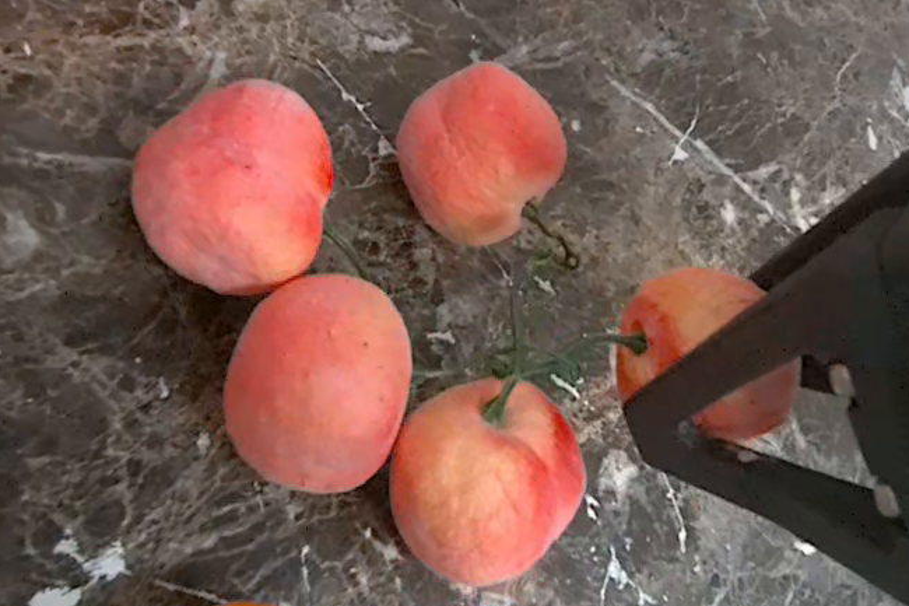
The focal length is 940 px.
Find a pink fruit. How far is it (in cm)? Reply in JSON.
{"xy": [326, 361], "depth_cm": 18.0}
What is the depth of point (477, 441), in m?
0.20
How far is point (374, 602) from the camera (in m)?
0.21
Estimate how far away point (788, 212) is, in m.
0.35
